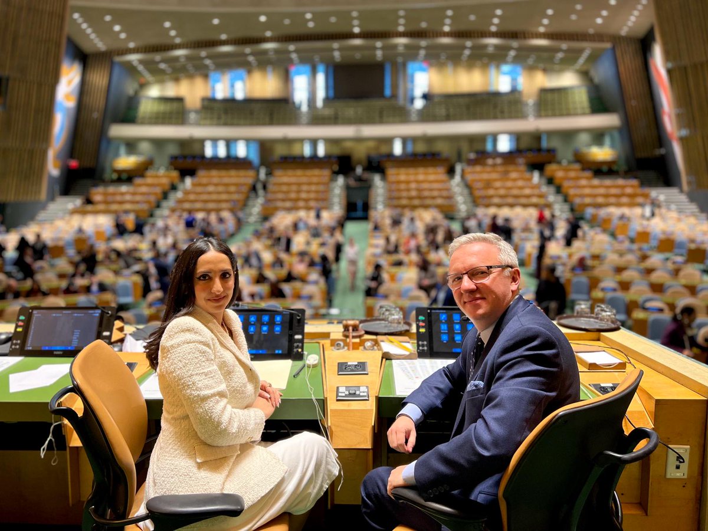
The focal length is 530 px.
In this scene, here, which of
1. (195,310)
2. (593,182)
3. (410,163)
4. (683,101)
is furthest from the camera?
(410,163)

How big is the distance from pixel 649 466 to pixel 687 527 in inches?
12.0

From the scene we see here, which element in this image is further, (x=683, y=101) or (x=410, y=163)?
(x=410, y=163)

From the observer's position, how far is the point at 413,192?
18828mm

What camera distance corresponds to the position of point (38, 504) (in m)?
2.73

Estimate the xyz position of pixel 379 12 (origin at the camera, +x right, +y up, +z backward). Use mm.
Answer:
(875, 8638, -17969)

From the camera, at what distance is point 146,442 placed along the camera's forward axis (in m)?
2.14

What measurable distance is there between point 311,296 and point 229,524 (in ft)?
20.1

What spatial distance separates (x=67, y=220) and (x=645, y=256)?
51.5ft

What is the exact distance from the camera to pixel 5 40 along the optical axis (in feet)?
31.1

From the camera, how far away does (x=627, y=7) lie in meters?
17.5

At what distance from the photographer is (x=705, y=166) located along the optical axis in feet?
28.2

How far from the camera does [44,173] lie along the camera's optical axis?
36.0 feet

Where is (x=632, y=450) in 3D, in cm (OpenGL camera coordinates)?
(81, -54, -153)

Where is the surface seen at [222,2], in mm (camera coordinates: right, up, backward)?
(-4151, 8293, -16594)

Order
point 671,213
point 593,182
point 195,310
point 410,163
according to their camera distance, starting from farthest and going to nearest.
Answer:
1. point 410,163
2. point 593,182
3. point 671,213
4. point 195,310

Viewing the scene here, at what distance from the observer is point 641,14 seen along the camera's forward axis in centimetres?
1803

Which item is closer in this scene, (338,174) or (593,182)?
(593,182)

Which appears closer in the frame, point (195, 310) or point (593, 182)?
point (195, 310)

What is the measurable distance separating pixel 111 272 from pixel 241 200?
11206mm

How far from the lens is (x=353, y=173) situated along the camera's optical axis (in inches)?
985

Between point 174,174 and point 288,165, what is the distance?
4.76m

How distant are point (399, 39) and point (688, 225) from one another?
12411mm
